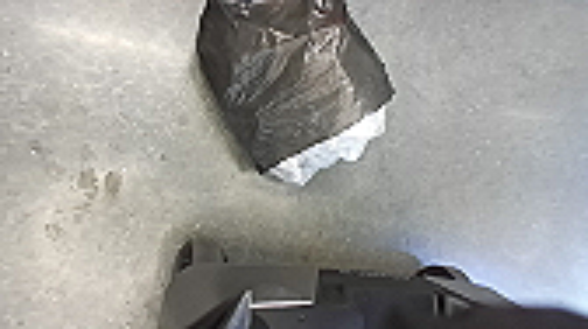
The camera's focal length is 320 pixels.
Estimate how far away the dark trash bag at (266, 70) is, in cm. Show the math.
True size: about 24.7 cm
Opposite edges: (220, 95), (353, 25)
Size in the image = sqrt((353 - 220)^2 + (95 - 25)^2) = 150 px
Depth = focal length * true size / size in the image = 320 * 24.7 / 150 = 52.7 cm
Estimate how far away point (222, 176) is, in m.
0.641
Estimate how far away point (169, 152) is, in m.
0.607
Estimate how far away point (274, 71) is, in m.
0.500
